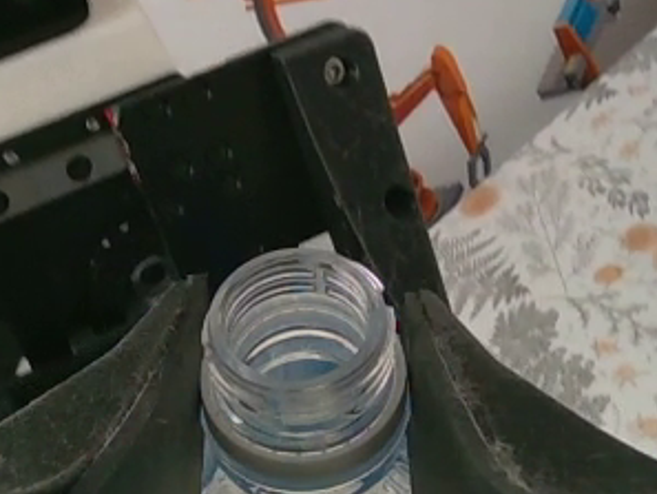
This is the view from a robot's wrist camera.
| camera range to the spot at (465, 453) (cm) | 8.6 |
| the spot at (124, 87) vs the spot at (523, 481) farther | spot at (124, 87) |
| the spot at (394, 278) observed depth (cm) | 19.5 |
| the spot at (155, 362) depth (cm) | 10.6 |
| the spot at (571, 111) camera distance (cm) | 82.9 |
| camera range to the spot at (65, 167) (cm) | 19.7 |
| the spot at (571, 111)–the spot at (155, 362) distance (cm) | 77.9 |
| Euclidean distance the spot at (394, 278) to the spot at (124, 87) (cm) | 7.8 |
